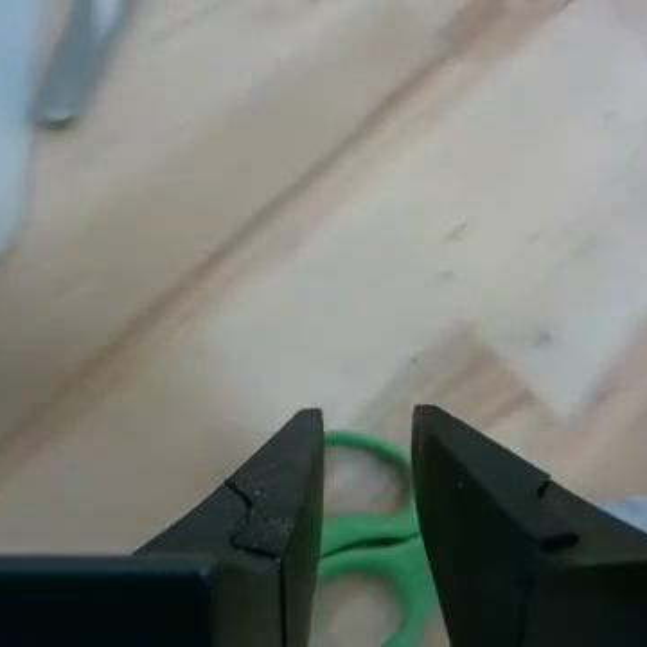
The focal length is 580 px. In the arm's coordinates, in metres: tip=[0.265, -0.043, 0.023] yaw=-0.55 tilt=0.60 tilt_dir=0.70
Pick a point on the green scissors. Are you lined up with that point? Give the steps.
Green scissors: pixel (371, 541)
Where the gripper would land if lowered straight down: (322, 437)
Offset right in the image ≈ 0.012 m
Offset up in the image ≈ -0.025 m
Image right, in the arm's axes = (cos(yaw), sin(yaw)) = (cos(-0.55), sin(-0.55)) = (0.853, -0.523)
Image up, in the arm's axes = (-sin(yaw), cos(yaw)) = (0.523, 0.853)
Move = offset right × image right + offset up × image up = 0.012 × (0.853, -0.523) + (-0.025) × (0.523, 0.853) = (-0.003, -0.028) m
Goal = tip + move = (0.265, -0.043) + (-0.003, -0.028) = (0.262, -0.071) m
Distance to move = √((-0.003)² + (-0.028)²) = 0.028 m
Lined up (within 0.02 m)? 0.028 ≥ 0.02, so no
